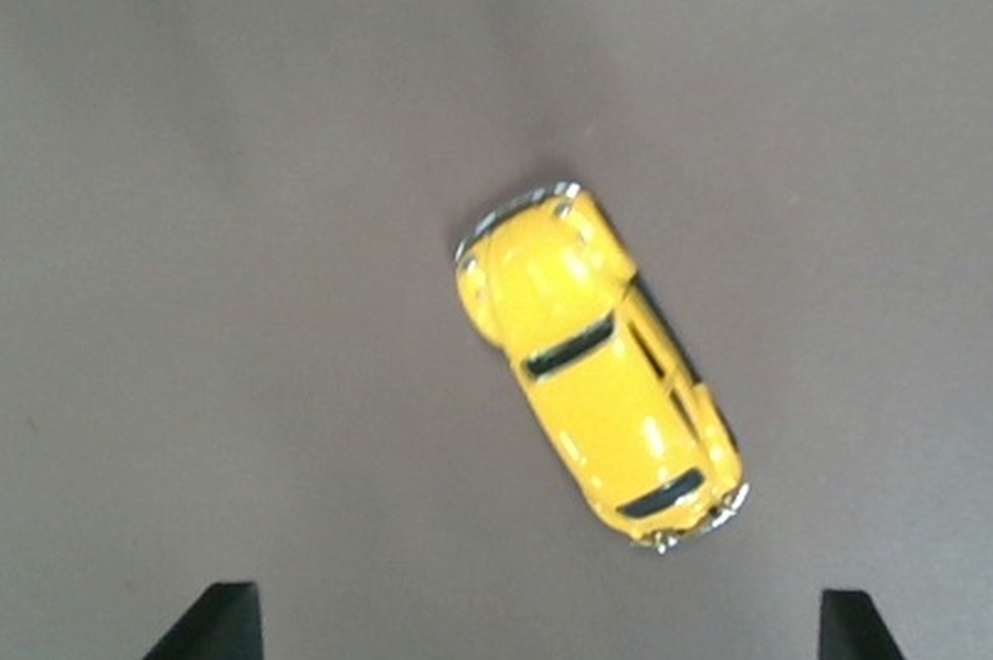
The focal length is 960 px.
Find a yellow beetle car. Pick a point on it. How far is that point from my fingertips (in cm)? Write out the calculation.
Where the fingertips would meet: pixel (549, 609), depth ≈ 16.4 cm
Yellow beetle car: pixel (604, 368), depth ≈ 24.8 cm
Forward = object depth − fingertip depth = 24.8 − 16.4 = 8.4 cm
Right of the fingertips ≈ 0.9 cm
Down from the fingertips ≈ -3.2 cm
Total distance = √(forward² + right² + down²) = √(8.4² + 0.9² + (-3.2)²) = 9.0 cm
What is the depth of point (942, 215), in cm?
27.2
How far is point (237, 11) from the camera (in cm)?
26.7
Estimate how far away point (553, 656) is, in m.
0.298
